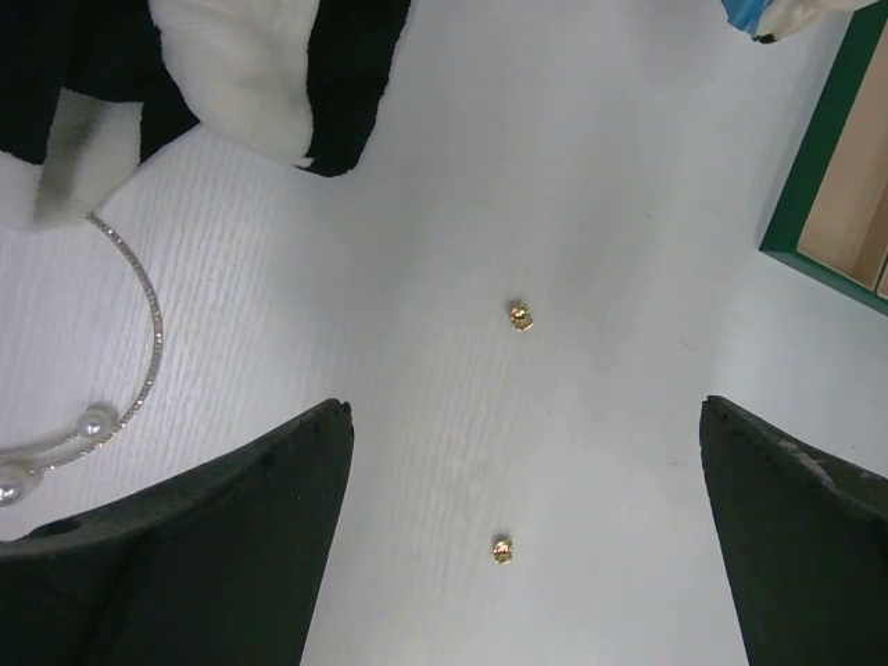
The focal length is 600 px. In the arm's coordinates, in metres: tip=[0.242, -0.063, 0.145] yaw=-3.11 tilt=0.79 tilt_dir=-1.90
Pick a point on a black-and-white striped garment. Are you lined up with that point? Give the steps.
Black-and-white striped garment: at (265, 85)
Going straight down, the gripper lands at: (428, 332)
Error right in the picture ≈ -0.060 m
Error up in the picture ≈ 0.095 m
Picture right, in the arm's axes = (cos(yaw), sin(yaw)) = (cos(-3.11), sin(-3.11)) = (-1.000, -0.032)
Picture up, in the arm's axes = (-sin(yaw), cos(yaw)) = (0.032, -1.000)
Move = error right * picture right + error up * picture up = -0.060 * (-1.000, -0.032) + 0.095 * (0.032, -1.000) = (0.063, -0.093) m
Target = tip + move = (0.242, -0.063) + (0.063, -0.093) = (0.305, -0.156) m
Distance to move = sqrt(0.063^2 + (-0.093)^2) = 0.112 m
Lined up (within 0.02 m)? 0.112 >= 0.02, so no
